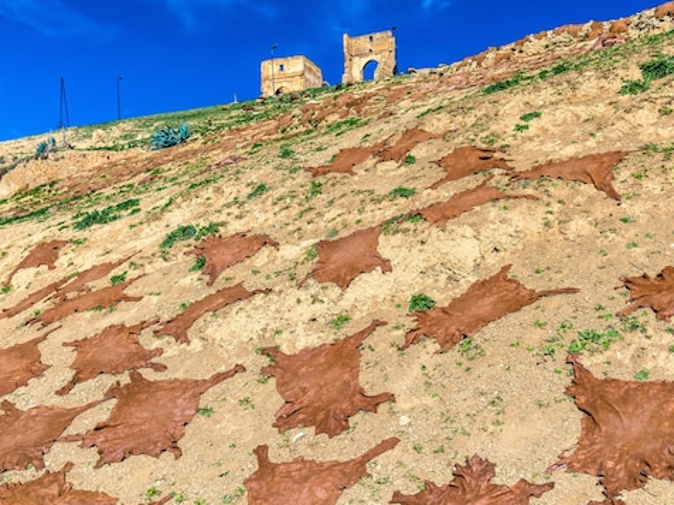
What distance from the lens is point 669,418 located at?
9.25 metres

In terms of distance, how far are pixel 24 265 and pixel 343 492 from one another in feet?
69.8

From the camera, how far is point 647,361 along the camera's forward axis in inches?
420

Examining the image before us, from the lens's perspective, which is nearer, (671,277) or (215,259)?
(671,277)

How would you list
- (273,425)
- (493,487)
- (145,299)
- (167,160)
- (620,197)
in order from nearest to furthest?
(493,487), (273,425), (620,197), (145,299), (167,160)

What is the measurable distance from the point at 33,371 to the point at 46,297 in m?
6.08

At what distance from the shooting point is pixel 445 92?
33.5 metres

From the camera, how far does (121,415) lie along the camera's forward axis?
1343cm

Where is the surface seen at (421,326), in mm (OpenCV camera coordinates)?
(2146, 1873, 13759)

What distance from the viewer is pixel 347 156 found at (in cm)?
2479

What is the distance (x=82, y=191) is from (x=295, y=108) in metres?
19.4

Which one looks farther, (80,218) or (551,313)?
(80,218)

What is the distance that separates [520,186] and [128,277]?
48.4ft

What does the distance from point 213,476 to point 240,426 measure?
1.50m

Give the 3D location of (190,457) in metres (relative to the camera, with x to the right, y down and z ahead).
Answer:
(-3.16, 4.43, 11.63)

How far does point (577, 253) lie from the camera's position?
48.1ft

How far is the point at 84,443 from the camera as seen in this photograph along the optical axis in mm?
12755

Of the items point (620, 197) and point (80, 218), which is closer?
point (620, 197)

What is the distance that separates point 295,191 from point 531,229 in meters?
10.7

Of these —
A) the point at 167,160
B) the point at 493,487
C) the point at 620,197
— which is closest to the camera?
the point at 493,487

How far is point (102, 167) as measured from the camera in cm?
4534

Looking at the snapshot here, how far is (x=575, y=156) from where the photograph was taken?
60.3ft

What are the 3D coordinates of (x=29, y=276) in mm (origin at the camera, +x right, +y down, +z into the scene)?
(-13821, 1078, 24212)
